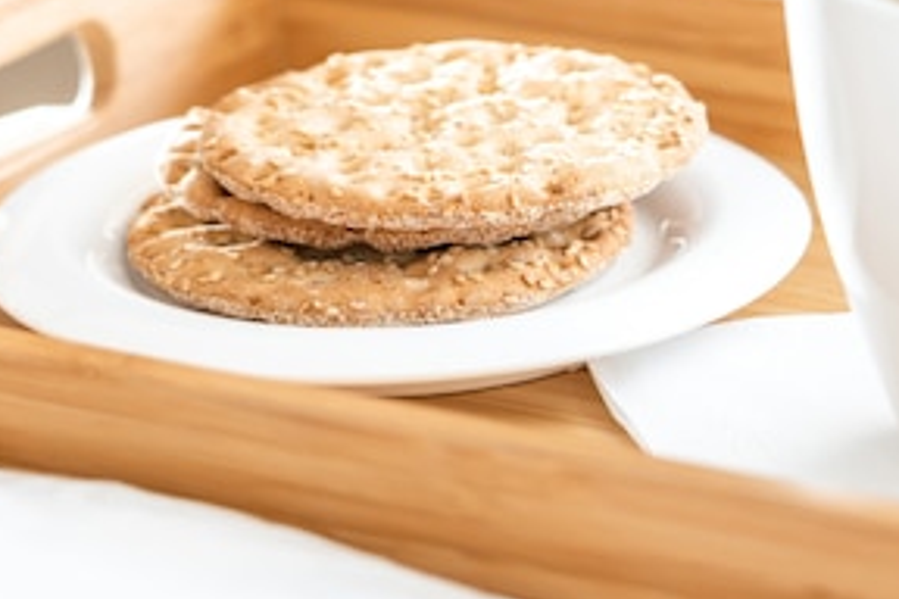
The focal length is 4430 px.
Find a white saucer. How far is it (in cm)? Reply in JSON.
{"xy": [613, 313], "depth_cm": 79.9}
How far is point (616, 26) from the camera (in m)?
0.956
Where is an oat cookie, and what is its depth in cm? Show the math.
Pixel: (360, 272)
Edges: (129, 260), (597, 272)
Span in pixels = √((597 − 129)² + (272 − 260)²) = 468 px
True span ≈ 8.6 cm
Distance from the camera = focal length × true span / span in pixels = 4430 × 8.6 / 468 = 81.4 cm
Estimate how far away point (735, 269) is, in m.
0.820
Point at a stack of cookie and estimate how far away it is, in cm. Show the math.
Pixel: (410, 185)
Edges: (129, 235), (703, 129)
Span in pixels = √((703 − 129)² + (235 − 129)²) = 584 px
True span ≈ 10.8 cm
Distance from the camera = focal length × true span / span in pixels = 4430 × 10.8 / 584 = 81.9 cm
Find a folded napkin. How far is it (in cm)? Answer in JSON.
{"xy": [859, 444], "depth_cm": 76.8}
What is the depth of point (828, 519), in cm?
69.2
